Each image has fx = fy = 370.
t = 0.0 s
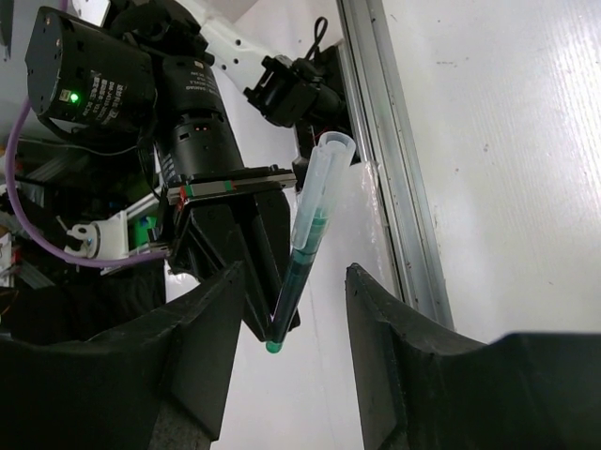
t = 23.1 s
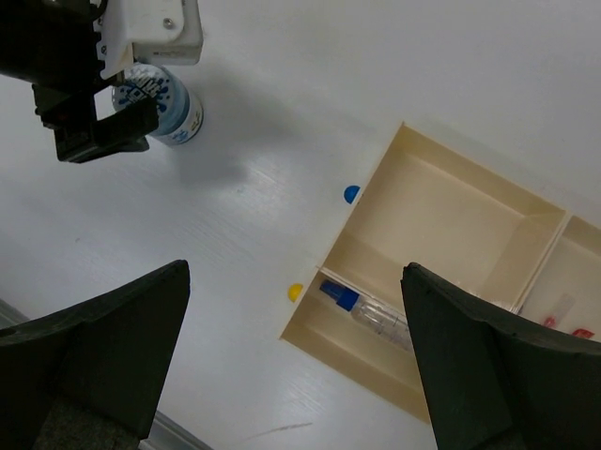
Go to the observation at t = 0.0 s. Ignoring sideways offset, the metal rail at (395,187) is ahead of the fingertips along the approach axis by 28 cm.
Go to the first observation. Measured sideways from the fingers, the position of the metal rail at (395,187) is 12 cm to the right.
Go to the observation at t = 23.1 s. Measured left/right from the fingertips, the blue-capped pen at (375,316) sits 7 cm to the right.
